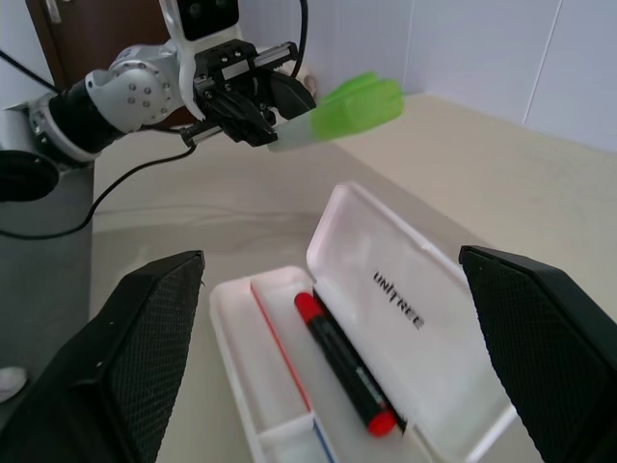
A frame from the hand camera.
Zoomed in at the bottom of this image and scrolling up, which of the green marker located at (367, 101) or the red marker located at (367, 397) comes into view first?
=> the red marker
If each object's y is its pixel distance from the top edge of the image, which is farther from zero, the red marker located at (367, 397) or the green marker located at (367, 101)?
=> the red marker
